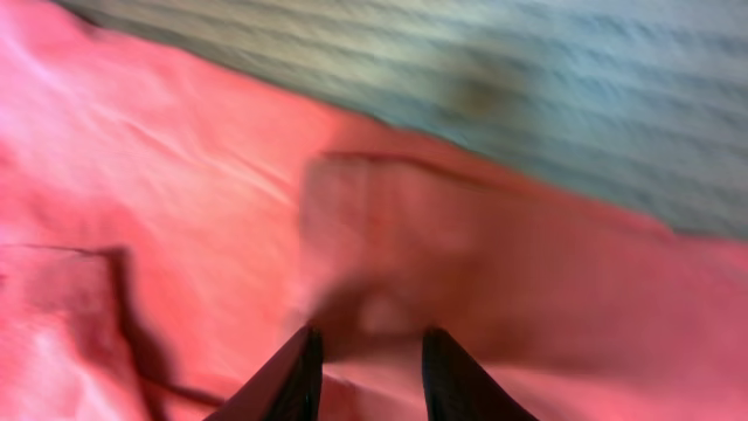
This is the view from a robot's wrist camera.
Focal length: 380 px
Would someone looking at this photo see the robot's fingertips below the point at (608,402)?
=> no
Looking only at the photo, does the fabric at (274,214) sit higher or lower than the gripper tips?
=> higher
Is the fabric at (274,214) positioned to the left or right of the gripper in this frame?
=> left
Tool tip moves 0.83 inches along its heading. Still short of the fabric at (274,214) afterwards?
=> yes
